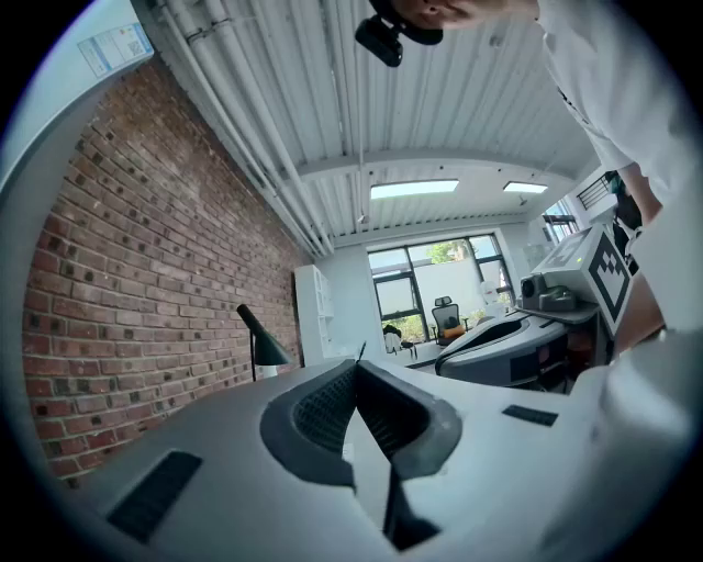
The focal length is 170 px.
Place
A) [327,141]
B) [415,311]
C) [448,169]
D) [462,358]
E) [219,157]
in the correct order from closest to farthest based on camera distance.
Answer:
[462,358] → [219,157] → [327,141] → [448,169] → [415,311]

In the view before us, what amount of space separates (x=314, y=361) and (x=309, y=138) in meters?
2.461

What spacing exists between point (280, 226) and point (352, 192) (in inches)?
46.47

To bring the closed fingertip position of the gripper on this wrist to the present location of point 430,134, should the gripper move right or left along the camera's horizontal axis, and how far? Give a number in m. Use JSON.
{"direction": "right", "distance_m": 0.883}

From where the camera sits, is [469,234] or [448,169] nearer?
[448,169]

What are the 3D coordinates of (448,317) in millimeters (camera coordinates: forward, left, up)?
(2871, -1823, -768)

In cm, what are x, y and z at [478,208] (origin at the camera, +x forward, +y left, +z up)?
(313.1, -288.5, 161.2)

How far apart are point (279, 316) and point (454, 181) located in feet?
8.731

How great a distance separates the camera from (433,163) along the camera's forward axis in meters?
1.666

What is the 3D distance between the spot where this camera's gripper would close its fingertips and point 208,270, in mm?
1111

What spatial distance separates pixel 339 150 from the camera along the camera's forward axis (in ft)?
5.328

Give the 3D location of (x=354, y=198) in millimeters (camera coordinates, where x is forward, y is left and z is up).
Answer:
(2493, -16, 1271)

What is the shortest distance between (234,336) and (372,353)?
2566 mm

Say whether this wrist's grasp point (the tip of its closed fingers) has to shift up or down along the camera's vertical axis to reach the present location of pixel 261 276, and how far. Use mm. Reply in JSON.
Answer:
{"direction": "up", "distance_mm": 68}

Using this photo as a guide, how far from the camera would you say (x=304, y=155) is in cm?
158.6

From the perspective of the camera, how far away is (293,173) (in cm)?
139.5

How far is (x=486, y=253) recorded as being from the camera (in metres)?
3.706

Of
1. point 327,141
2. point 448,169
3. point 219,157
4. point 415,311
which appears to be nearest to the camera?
point 219,157

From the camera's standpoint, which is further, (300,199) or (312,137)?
(300,199)

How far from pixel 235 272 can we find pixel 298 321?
117.5 cm

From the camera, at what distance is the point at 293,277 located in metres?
2.215

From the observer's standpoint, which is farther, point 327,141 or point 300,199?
point 300,199

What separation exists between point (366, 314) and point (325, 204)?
83.47 inches

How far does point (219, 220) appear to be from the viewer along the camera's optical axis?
92.4 centimetres

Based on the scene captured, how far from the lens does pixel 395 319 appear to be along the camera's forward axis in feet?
11.388

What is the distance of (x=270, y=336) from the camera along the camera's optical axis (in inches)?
21.94

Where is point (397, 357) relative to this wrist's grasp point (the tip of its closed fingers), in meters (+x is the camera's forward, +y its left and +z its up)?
(2.809, -0.824, -1.463)
